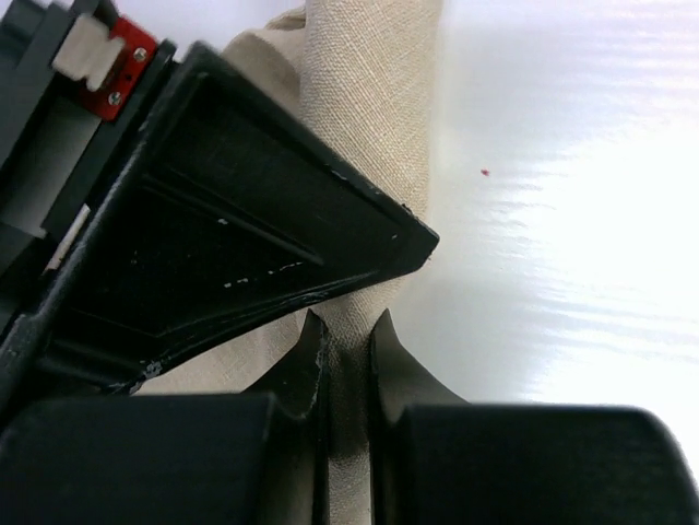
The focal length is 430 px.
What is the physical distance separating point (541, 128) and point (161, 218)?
0.12 metres

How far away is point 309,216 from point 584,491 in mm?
82

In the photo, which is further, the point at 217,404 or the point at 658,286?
the point at 658,286

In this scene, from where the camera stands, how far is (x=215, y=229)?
9.6 centimetres

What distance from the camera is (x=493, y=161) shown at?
14.4cm

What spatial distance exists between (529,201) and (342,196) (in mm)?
71

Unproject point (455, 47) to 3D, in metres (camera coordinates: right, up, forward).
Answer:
(0.036, 0.076, 0.147)

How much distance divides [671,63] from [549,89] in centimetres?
3.3

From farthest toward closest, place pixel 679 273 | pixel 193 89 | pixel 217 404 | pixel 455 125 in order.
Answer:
pixel 455 125 → pixel 679 273 → pixel 193 89 → pixel 217 404

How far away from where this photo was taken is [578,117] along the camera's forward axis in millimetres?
134

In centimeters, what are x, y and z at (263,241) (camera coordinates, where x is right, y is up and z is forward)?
(-2.1, 0.6, 10.1)

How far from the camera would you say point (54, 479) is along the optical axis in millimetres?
32

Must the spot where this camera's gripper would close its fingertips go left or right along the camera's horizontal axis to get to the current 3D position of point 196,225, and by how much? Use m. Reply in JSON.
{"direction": "left", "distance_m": 0.032}

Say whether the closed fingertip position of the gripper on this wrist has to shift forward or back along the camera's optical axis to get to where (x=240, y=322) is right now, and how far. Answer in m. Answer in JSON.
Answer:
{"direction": "back", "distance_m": 0.043}

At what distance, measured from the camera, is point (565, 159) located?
0.14 m

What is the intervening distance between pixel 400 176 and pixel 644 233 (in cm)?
7.6

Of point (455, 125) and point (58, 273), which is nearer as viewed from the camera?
point (58, 273)

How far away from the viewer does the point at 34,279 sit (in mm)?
84

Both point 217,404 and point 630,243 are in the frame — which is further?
point 630,243

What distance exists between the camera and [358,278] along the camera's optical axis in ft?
0.38

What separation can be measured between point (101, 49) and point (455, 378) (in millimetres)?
133

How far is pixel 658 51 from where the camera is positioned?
126 mm

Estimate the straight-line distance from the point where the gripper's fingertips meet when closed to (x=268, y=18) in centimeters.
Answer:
12.7

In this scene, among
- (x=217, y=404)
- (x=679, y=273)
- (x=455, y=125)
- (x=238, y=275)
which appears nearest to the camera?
(x=217, y=404)

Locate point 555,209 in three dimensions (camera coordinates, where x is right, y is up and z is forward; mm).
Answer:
(66, 19, 137)

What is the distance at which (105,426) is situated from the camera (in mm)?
34

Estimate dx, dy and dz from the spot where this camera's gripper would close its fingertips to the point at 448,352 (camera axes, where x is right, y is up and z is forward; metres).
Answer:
(0.035, -0.011, 0.000)
